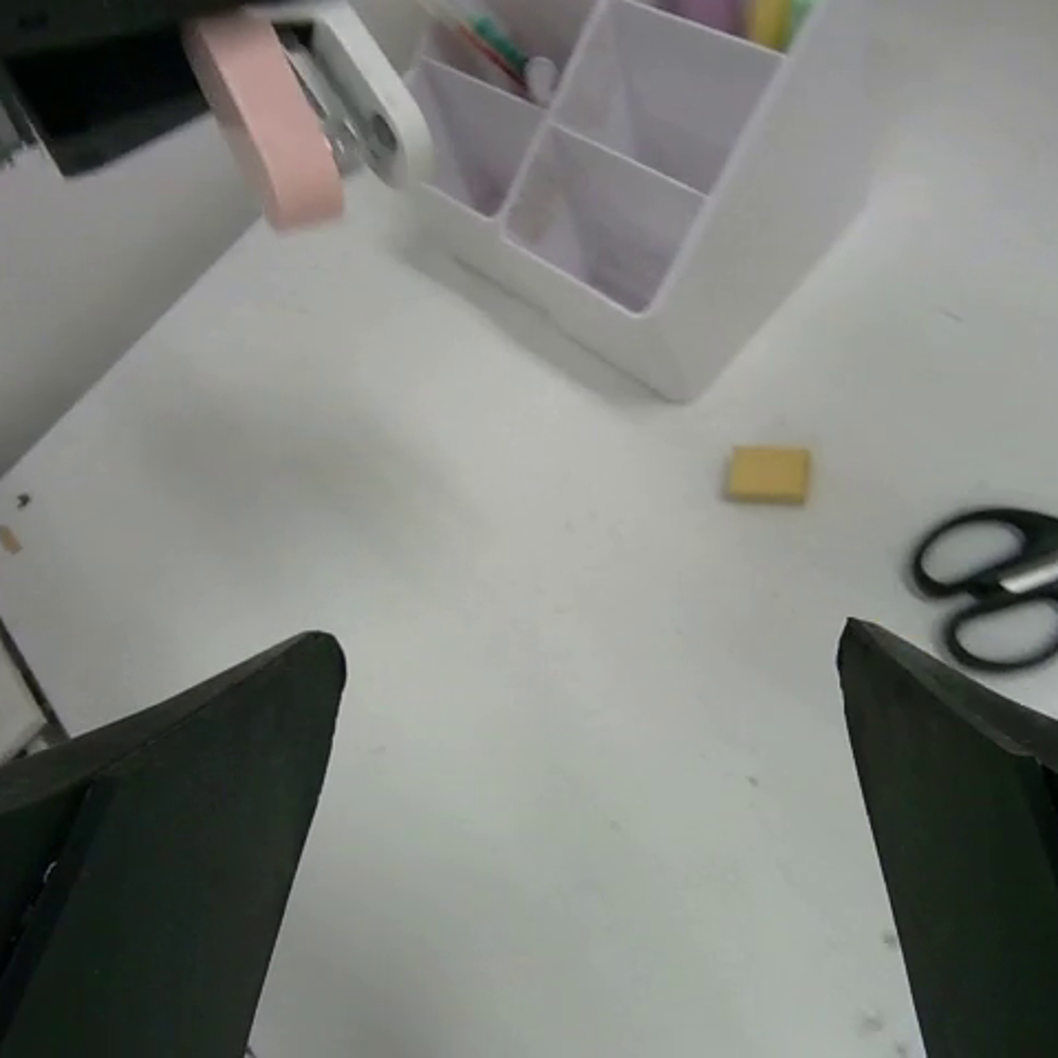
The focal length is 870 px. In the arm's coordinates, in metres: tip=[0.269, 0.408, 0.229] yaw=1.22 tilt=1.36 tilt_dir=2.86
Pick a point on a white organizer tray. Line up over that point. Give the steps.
White organizer tray: at (655, 210)
Going straight down, the gripper lands at: (768, 827)
Error right in the image ≈ -0.014 m
Error up in the image ≈ 0.230 m
Image right, in the arm's axes = (cos(yaw), sin(yaw)) = (cos(1.22), sin(1.22)) = (0.344, 0.939)
Image up, in the arm's axes = (-sin(yaw), cos(yaw)) = (-0.939, 0.344)
Move = error right × image right + error up × image up = -0.014 × (0.344, 0.939) + 0.230 × (-0.939, 0.344) = (-0.221, 0.066) m
New position = tip + move = (0.269, 0.408) + (-0.221, 0.066) = (0.048, 0.474) m
Length of the move = √((-0.221)² + 0.066²) = 0.231 m
Lined up to begin with (within 0.02 m)? 0.231 ≥ 0.02, so no
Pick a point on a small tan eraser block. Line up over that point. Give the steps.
Small tan eraser block: at (763, 474)
Going straight down, the gripper lands at: (768, 827)
Error right in the image ≈ 0.012 m
Error up in the image ≈ 0.136 m
Image right, in the arm's axes = (cos(yaw), sin(yaw)) = (cos(1.22), sin(1.22)) = (0.344, 0.939)
Image up, in the arm's axes = (-sin(yaw), cos(yaw)) = (-0.939, 0.344)
Move = error right × image right + error up × image up = 0.012 × (0.344, 0.939) + 0.136 × (-0.939, 0.344) = (-0.124, 0.058) m
New position = tip + move = (0.269, 0.408) + (-0.124, 0.058) = (0.145, 0.466) m
Length of the move = √((-0.124)² + 0.058²) = 0.137 m
Lined up to begin with (within 0.02 m)? 0.137 ≥ 0.02, so no
